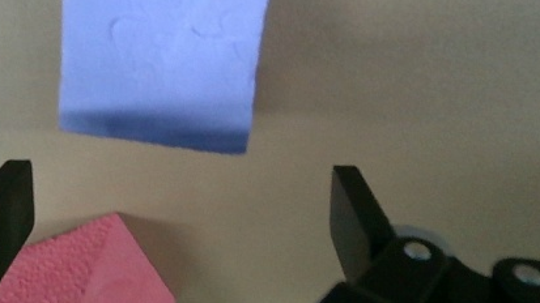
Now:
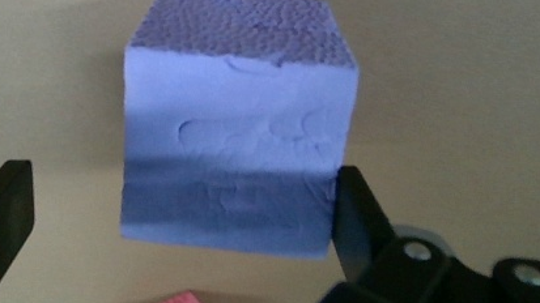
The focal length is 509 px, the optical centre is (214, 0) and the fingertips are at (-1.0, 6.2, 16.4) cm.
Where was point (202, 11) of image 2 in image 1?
out of view
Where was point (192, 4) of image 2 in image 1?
out of view
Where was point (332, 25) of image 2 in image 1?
out of view
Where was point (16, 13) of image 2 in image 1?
out of view
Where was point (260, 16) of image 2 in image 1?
out of view
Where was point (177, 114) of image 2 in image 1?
[109, 11]
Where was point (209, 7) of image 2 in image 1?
out of view
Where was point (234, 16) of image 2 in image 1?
out of view
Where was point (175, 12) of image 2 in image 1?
out of view
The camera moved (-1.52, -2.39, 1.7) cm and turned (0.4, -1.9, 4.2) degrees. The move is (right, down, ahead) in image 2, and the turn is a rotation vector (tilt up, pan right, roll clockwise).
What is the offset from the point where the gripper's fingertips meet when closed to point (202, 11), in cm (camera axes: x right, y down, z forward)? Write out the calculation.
Match in image 1: out of view, so can't triangulate
Depth by eye: about 15.8 cm
Right of the camera = (x - centre x) * depth / focal length = (202 - 214) * 15.8 / 509 = -0.4 cm
Down from the camera = (y - centre y) * depth / focal length = (11 - 0) * 15.8 / 509 = 0.3 cm
Offset = (right, down, depth) - fingertips = (-0.4, 0.3, 15.8) - (-1.0, 6.2, 16.4) = (0.6, -5.9, -0.6) cm
Between the fingers? no
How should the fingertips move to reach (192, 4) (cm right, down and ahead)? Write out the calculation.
Match in image 1: out of view, so can't triangulate
Depth by eye: about 16.3 cm
Right of the camera = (x - centre x) * depth / focal length = (192 - 214) * 16.3 / 509 = -0.7 cm
Down from the camera = (y - centre y) * depth / focal length = (4 - 0) * 16.3 / 509 = 0.1 cm
Offset = (right, down, depth) - fingertips = (-0.7, 0.1, 16.3) - (-1.0, 6.2, 16.4) = (0.3, -6.1, -0.1) cm
Between the fingers? no
